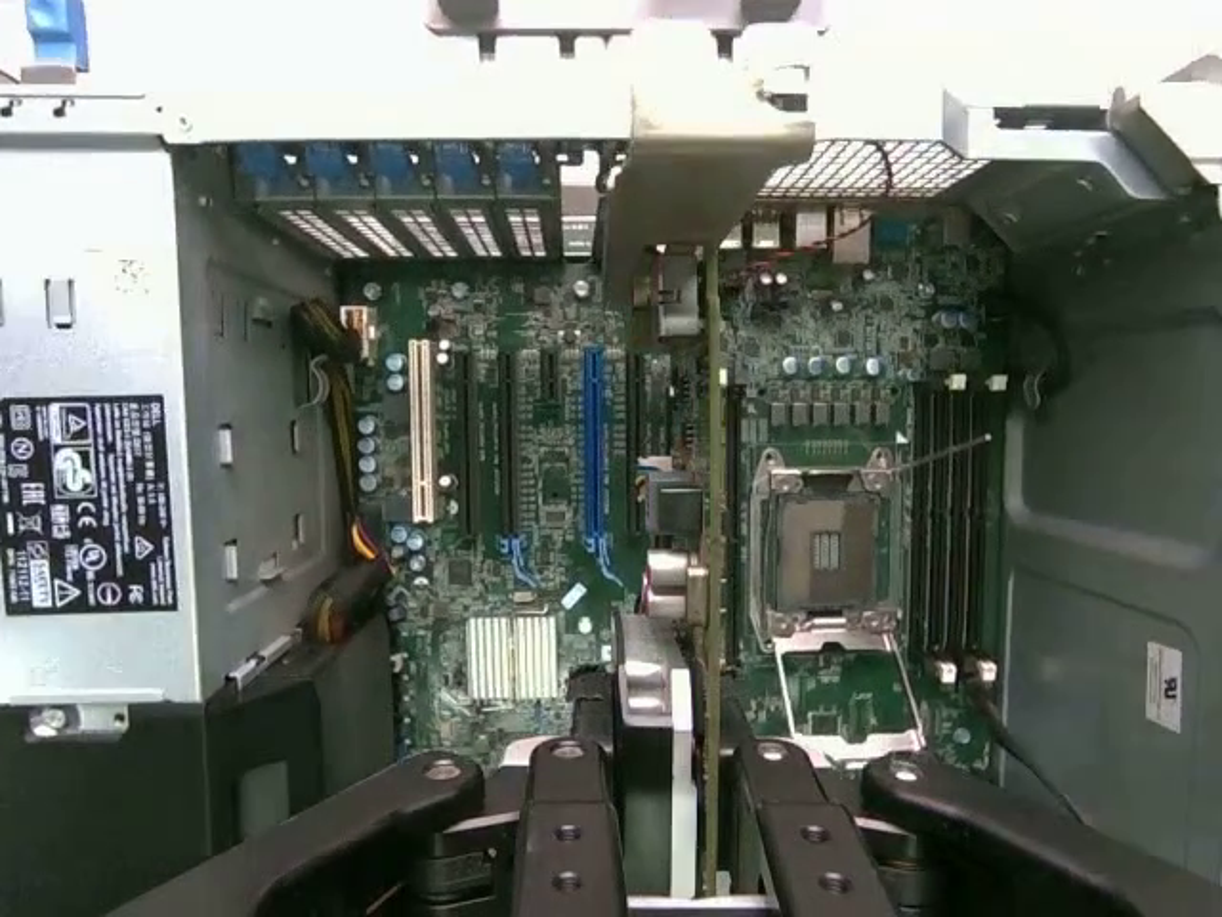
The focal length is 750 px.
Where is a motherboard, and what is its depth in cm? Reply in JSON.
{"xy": [531, 447], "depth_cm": 36.8}
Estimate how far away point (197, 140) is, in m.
0.211
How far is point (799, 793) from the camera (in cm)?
9.7
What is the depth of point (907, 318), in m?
0.372
